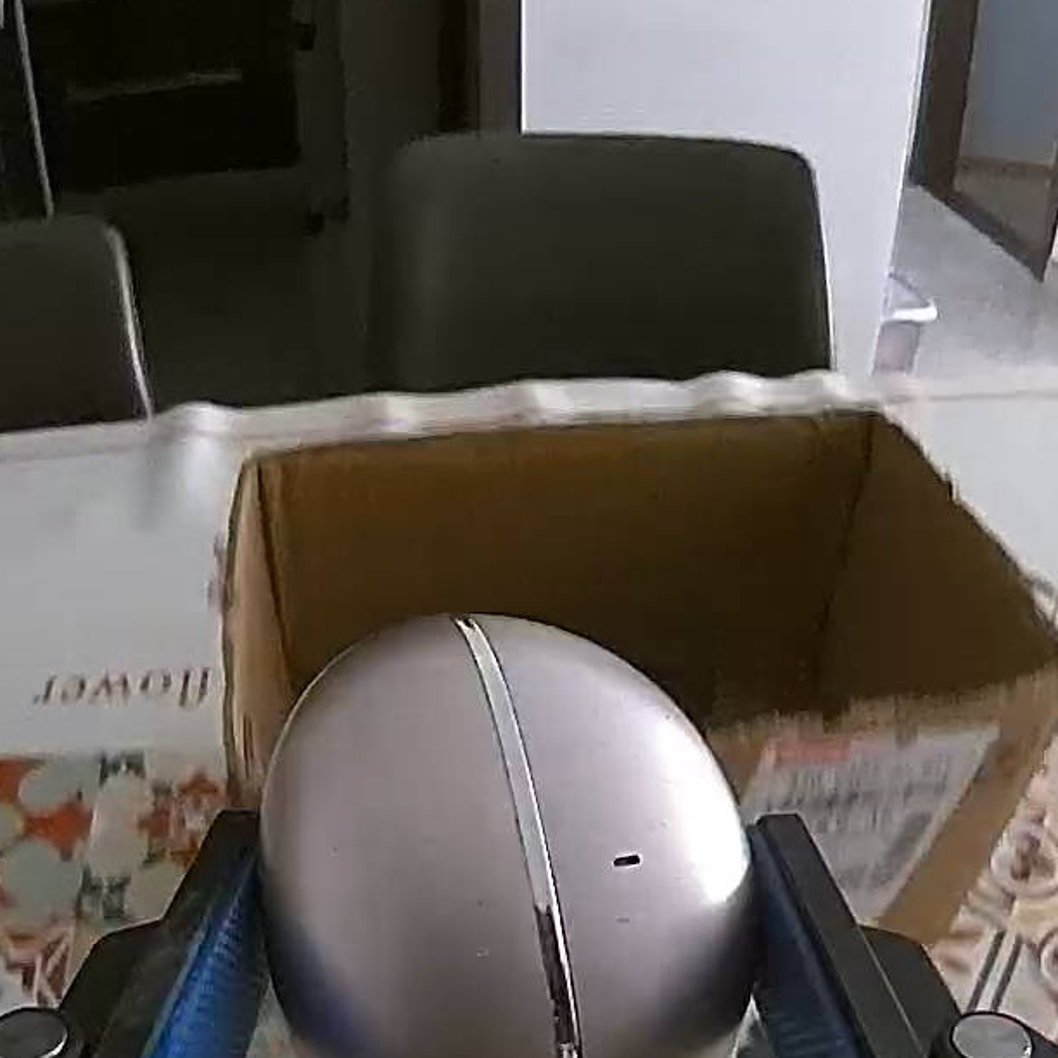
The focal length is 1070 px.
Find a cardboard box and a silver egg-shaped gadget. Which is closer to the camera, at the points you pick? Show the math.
Cardboard box: pixel (868, 662), depth: about 40.2 cm
Silver egg-shaped gadget: pixel (503, 858), depth: about 9.6 cm
Depths: 9.6 < 40.2
Closer: silver egg-shaped gadget
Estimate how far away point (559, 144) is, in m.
0.813
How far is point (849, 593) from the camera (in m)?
0.414
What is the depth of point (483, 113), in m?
1.377
